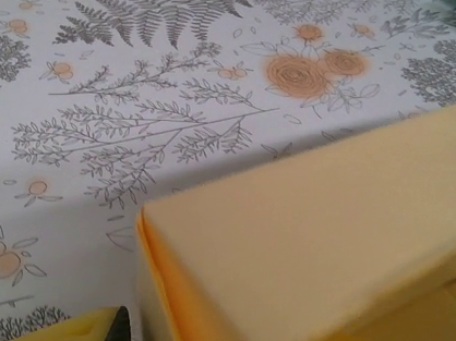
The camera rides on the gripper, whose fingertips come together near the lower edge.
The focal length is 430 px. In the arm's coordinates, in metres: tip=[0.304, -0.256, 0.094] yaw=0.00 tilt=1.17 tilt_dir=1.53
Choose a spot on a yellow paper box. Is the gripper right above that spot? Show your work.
Yellow paper box: pixel (376, 236)
Going straight down, the gripper lands at: (180, 327)
Error right in the image ≈ 0.036 m
Error up in the image ≈ 0.010 m
Image right, in the arm's axes = (cos(yaw), sin(yaw)) = (cos(0.00), sin(0.00)) = (1.000, 0.000)
Image up, in the arm's axes = (-sin(yaw), cos(yaw)) = (0.000, 1.000)
Move = error right · image right + error up · image up = 0.036 · (1.000, 0.000) + 0.010 · (0.000, 1.000) = (0.036, 0.010) m
Target = tip + move = (0.304, -0.256) + (0.036, 0.010) = (0.340, -0.246) m
Distance to move = √(0.036² + 0.010²) = 0.037 m
Lined up (within 0.02 m)? 0.037 ≥ 0.02, so no
